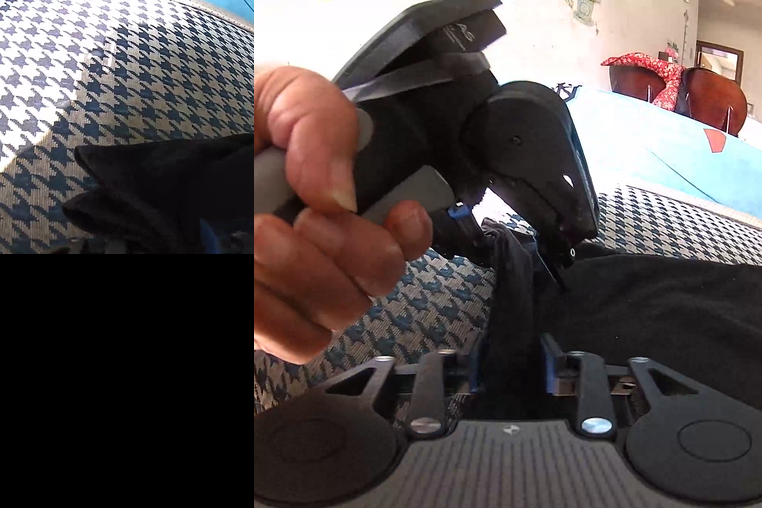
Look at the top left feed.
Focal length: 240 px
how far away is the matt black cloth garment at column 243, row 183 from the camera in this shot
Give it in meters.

0.17

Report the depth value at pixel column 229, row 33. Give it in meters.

0.35

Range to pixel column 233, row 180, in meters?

0.17

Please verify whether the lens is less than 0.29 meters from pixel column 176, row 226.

yes

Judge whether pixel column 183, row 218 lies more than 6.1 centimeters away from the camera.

yes

